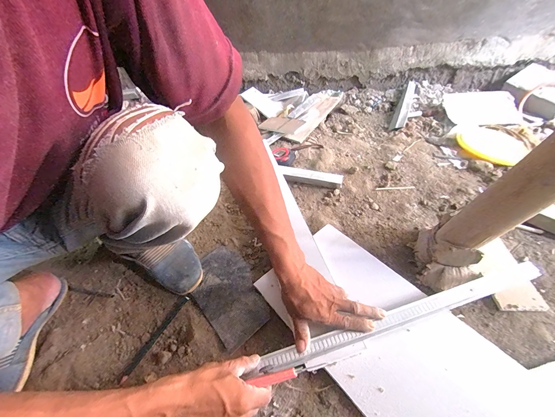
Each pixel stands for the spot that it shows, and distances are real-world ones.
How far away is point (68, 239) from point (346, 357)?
0.47 meters

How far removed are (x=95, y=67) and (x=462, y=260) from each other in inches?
23.26

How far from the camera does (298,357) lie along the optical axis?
0.38 meters

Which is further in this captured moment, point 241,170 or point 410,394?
point 410,394

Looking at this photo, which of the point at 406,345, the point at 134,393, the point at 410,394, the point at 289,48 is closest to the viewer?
the point at 134,393

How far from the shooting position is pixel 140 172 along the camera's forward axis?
0.20m

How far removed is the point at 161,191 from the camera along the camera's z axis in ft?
0.69

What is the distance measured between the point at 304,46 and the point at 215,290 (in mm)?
983

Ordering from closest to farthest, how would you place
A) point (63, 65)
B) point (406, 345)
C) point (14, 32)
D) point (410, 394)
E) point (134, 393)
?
point (14, 32), point (63, 65), point (134, 393), point (410, 394), point (406, 345)

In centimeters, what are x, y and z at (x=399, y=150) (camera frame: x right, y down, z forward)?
(39.2, -18.6, 81.6)

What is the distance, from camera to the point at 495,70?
1076 mm

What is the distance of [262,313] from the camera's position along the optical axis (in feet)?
1.50

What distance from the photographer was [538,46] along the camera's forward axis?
110.8cm

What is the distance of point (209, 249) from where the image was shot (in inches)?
22.92

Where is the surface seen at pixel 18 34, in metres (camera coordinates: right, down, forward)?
(-0.147, -0.098, 0.141)

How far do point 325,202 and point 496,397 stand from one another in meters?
0.46

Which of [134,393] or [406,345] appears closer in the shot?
[134,393]

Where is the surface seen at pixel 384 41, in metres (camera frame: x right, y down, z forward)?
(0.413, -0.642, 0.978)

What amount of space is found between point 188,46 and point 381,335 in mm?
459

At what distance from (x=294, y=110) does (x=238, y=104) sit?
0.75 meters

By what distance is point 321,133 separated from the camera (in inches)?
36.26

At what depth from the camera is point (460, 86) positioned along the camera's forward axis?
112.9 centimetres

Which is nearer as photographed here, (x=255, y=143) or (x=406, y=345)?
(x=255, y=143)
